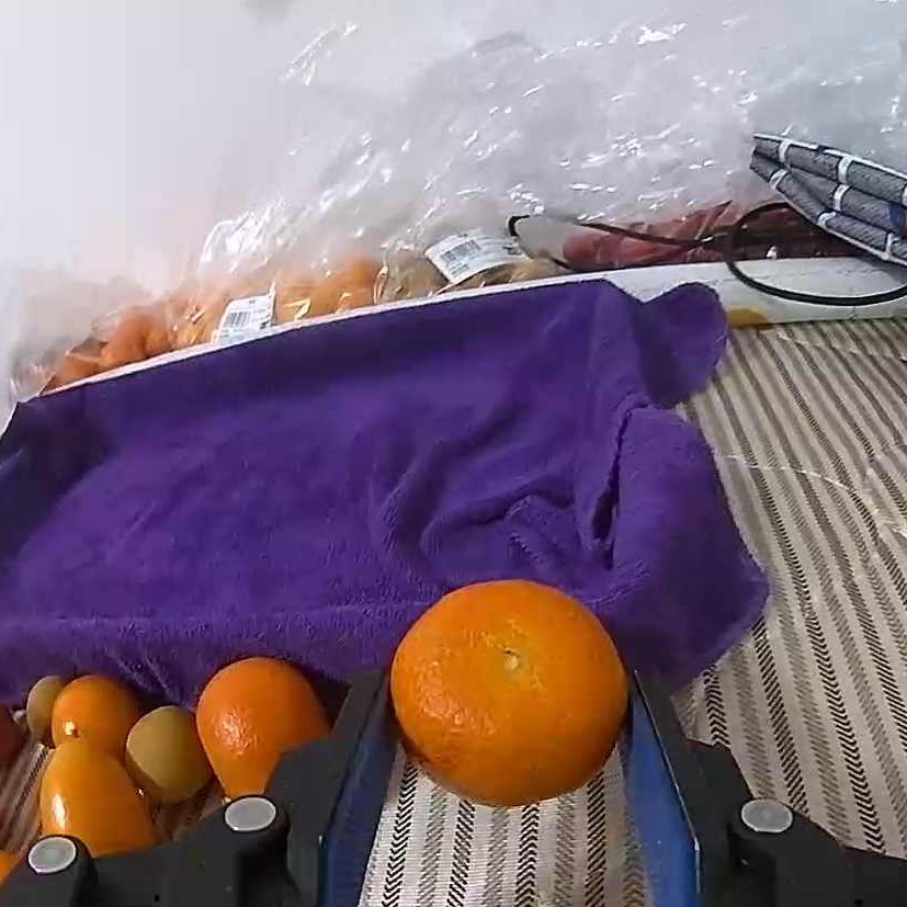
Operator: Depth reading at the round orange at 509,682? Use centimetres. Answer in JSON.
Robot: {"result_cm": 9.9}
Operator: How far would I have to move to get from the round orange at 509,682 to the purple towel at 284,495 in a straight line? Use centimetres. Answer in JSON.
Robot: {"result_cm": 19.6}
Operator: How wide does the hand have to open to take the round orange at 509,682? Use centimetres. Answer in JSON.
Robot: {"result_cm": 3.7}
